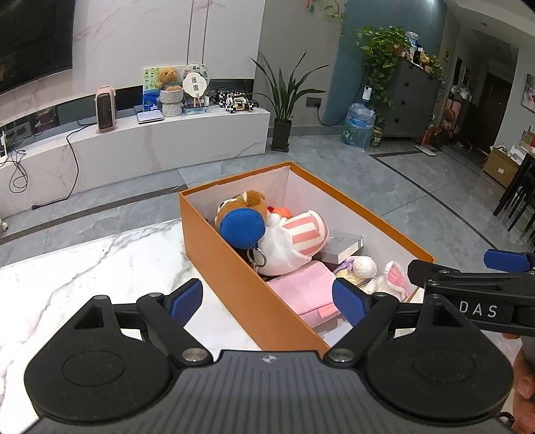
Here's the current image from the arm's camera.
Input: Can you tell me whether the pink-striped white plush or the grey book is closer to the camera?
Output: the pink-striped white plush
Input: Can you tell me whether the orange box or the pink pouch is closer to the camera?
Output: the orange box
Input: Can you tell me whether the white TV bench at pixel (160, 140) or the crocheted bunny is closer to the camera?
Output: the crocheted bunny
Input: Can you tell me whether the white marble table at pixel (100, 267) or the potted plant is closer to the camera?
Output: the white marble table
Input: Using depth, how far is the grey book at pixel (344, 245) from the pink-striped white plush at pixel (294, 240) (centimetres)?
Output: 9 centimetres
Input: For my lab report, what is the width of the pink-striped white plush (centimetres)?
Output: 5 centimetres
